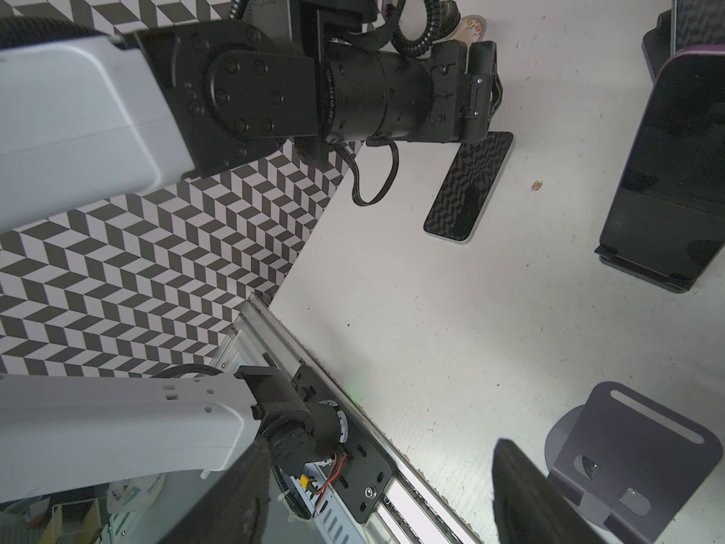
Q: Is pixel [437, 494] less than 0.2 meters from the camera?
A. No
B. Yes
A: A
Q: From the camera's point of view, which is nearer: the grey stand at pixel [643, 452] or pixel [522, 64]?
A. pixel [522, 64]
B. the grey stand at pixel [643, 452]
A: B
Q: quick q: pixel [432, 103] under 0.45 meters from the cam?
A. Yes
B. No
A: A
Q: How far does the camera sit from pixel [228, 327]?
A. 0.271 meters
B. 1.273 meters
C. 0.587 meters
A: C
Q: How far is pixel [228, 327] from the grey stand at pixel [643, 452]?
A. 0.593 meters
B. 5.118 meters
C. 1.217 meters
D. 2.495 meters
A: A
